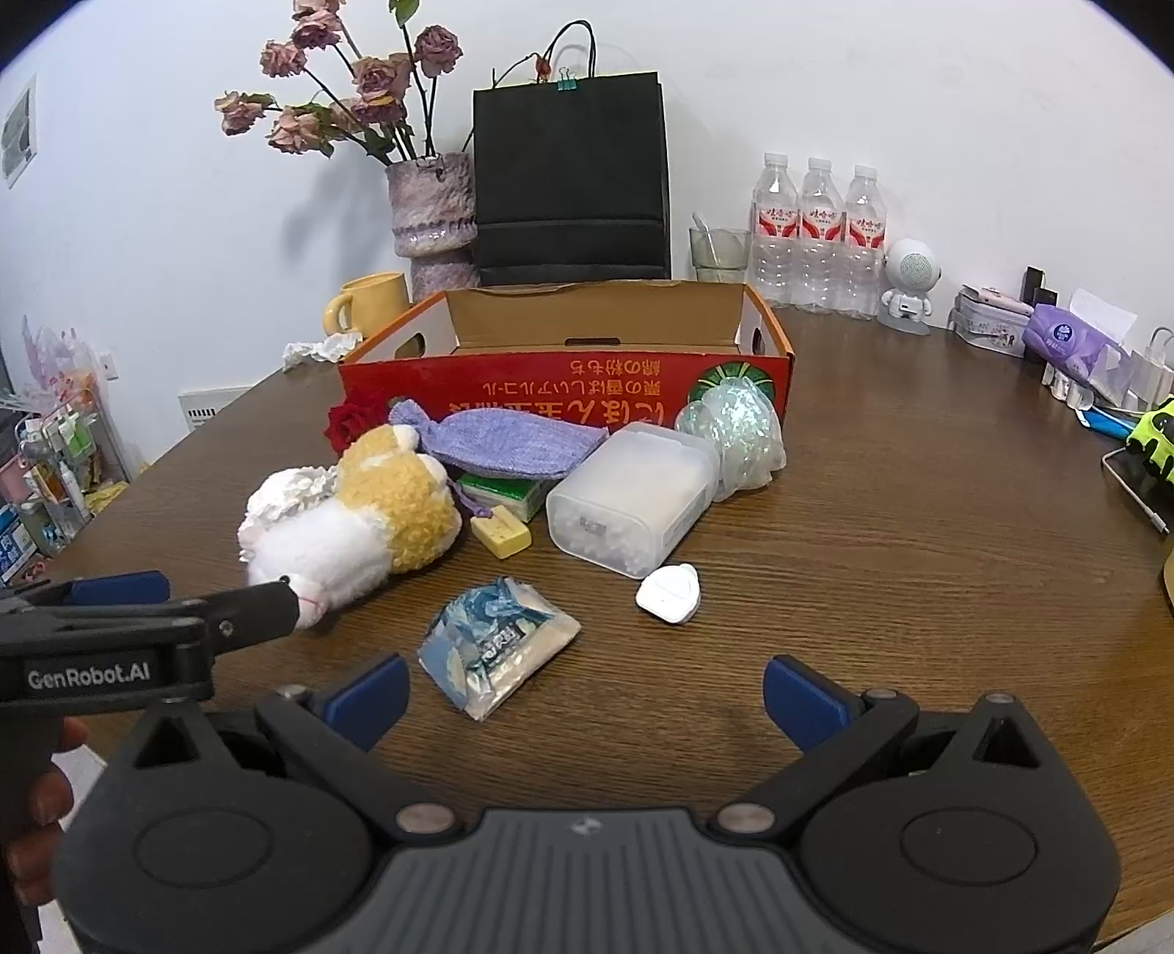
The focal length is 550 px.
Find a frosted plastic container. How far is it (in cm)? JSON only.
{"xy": [621, 511], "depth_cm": 26.1}
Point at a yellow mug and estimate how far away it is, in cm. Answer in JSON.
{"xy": [368, 303], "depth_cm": 65.2}
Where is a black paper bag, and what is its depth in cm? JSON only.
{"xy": [572, 166], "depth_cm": 58.9}
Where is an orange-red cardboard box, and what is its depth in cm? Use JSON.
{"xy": [605, 352], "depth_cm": 34.5}
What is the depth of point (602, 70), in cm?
57.2
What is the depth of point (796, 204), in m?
0.606
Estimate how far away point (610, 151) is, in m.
0.565
